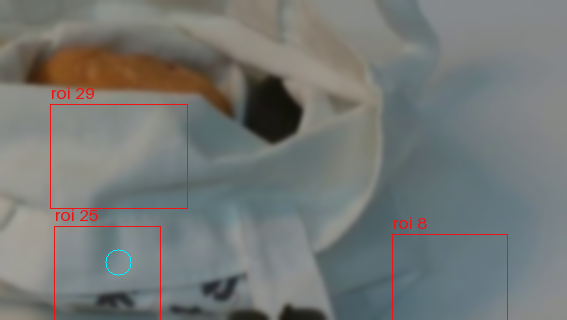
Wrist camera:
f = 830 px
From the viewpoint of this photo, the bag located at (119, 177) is 11.0 inches away.
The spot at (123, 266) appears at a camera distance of 11.5 inches.
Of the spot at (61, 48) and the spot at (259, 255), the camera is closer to the spot at (259, 255).
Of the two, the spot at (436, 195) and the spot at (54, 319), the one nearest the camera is the spot at (54, 319).
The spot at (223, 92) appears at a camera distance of 16.6 inches.
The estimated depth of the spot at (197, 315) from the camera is 13.5 inches.
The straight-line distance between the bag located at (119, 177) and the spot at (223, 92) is 5.9 inches.
